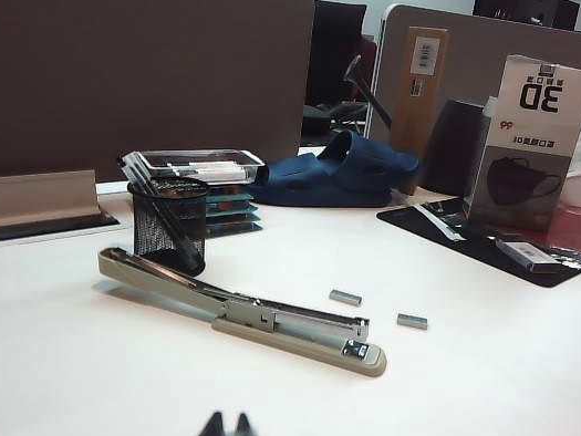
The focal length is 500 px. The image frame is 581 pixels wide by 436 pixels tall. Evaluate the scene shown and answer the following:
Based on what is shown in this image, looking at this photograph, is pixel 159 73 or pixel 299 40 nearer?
pixel 159 73

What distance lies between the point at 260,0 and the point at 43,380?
699 mm

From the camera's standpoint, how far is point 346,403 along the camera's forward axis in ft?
1.277

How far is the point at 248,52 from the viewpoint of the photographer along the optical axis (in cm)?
87.4

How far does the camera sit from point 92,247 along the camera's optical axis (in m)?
0.612

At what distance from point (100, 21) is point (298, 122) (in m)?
0.411

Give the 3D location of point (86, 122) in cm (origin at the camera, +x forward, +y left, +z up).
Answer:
(74.5, 30.2, 14.2)

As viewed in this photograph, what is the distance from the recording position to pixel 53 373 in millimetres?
387

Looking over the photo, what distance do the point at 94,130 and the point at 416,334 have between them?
0.552 m

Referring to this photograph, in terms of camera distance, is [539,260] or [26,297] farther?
[539,260]

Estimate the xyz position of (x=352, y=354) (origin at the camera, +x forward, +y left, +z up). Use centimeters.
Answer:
(43.4, -5.4, -11.8)

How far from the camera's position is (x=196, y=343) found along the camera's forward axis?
0.444m

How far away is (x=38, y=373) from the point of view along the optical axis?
1.264 ft

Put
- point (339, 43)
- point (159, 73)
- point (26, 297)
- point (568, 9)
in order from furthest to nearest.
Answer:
point (339, 43) → point (568, 9) → point (159, 73) → point (26, 297)

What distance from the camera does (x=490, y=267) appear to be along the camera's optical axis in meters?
0.671

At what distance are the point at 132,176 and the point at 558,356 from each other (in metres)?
0.467

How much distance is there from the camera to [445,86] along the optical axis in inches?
44.93

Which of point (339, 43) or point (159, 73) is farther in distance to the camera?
point (339, 43)

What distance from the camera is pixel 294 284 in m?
0.568

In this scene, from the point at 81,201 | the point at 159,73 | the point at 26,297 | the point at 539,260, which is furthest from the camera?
the point at 159,73

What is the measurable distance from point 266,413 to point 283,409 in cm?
1.4

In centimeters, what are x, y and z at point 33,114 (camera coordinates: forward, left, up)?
(69.7, 35.7, 14.4)

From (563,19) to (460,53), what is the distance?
3.642 feet
